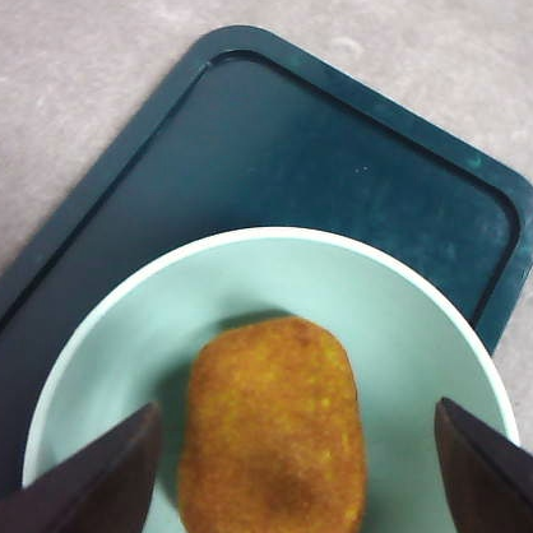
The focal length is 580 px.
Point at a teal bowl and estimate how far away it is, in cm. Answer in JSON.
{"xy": [413, 351], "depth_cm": 17.5}
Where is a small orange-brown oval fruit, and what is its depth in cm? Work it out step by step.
Pixel: (272, 472)
Edge pixels: (184, 445), (362, 445)
Span in the image = 362 - 184 = 178 px
Actual span ≈ 5.0 cm
Depth = focal length · actual span / span in the image = 580 · 5.0 / 178 = 16.3 cm
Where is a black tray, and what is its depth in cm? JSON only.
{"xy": [255, 134], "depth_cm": 23.8}
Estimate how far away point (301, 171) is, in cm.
23.4
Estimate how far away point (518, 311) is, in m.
0.23
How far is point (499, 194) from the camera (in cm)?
23.9
